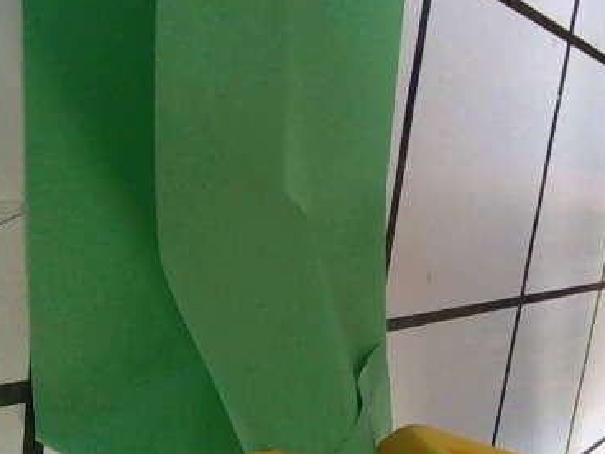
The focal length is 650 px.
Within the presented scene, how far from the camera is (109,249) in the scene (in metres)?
0.107

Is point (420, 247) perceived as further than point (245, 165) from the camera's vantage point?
Yes

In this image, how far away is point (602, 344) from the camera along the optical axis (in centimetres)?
35.8

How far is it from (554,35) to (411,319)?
11.8 cm

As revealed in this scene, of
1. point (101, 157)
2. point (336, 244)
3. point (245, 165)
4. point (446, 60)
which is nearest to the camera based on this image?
point (101, 157)

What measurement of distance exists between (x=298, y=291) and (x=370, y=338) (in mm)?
39

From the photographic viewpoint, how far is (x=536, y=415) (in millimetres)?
299

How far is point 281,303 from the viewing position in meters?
0.134

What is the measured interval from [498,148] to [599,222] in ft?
0.404

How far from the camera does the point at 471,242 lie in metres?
0.217

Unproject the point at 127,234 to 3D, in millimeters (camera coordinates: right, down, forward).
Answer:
(-29, 1, 108)

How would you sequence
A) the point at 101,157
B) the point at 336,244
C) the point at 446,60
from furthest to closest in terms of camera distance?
the point at 446,60
the point at 336,244
the point at 101,157

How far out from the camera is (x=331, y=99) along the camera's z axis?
0.142 metres

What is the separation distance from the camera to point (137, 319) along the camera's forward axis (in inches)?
4.40

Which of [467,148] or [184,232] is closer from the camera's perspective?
[184,232]

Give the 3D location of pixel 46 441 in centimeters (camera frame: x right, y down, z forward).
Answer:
(-4.4, 3.7, 10.9)

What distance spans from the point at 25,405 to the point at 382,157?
0.100m

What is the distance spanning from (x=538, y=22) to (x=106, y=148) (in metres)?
0.174

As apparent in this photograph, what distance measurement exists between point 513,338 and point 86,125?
20.6 cm

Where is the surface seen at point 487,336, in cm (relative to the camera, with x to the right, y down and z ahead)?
(6.7, 4.0, 24.0)

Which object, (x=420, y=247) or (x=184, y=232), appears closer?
(x=184, y=232)

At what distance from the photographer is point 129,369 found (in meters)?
0.112

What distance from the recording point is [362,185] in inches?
6.19
